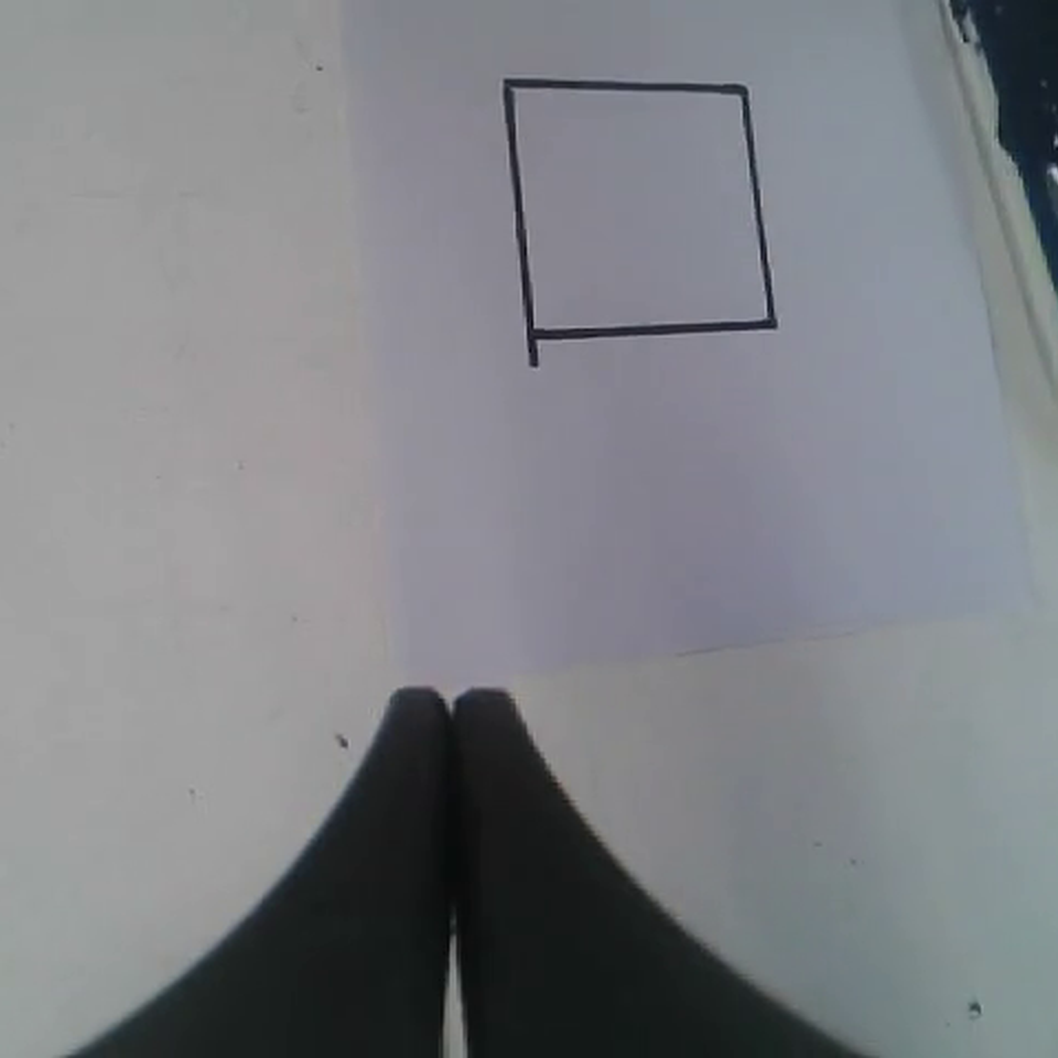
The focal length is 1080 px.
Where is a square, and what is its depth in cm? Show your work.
Position in the image: (640, 212)
Opposite edges: (625, 85), (652, 333)
Size in pixels = √((652 − 625)² + (333 − 85)²) = 249 px
Physical size ≈ 8.0 cm
Distance = focal length × physical size ÷ size in pixels = 1080 × 8.0 ÷ 249 = 34.7 cm
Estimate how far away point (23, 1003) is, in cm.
26.0
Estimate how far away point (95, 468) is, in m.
0.287
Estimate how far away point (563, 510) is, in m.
0.311
